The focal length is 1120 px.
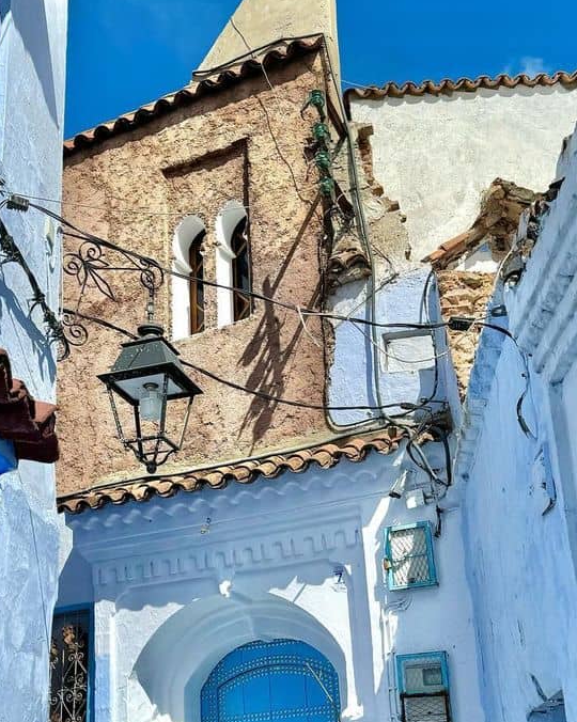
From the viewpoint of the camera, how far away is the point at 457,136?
1133 centimetres

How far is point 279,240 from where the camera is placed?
10500mm

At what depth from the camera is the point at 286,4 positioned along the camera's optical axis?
512 inches

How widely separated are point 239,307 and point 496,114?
10.9ft

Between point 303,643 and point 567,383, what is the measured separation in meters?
5.53

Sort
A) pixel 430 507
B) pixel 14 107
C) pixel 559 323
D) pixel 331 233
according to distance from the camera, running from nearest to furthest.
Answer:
pixel 559 323 < pixel 14 107 < pixel 430 507 < pixel 331 233

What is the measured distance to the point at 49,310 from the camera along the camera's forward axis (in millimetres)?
5772

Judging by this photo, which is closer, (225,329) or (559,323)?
(559,323)

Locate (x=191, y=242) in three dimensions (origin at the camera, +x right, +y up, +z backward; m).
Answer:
(-0.99, 1.19, -11.42)

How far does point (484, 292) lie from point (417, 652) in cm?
270

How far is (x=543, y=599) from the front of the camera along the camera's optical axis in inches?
199

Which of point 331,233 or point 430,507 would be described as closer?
point 430,507

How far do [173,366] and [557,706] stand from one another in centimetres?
253

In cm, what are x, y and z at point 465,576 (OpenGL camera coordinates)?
(128, -156, -805)

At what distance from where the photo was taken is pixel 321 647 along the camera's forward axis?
9.01m

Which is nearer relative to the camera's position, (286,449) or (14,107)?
(14,107)

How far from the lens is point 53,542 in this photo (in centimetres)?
570

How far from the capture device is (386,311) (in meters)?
9.58

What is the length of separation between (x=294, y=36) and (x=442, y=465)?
586 cm

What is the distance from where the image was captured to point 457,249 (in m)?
8.57

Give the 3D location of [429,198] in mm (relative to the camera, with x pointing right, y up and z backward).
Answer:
(1362, 1577, -11041)

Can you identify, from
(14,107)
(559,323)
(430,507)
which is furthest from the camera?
(430,507)

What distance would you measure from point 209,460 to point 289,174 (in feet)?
9.49
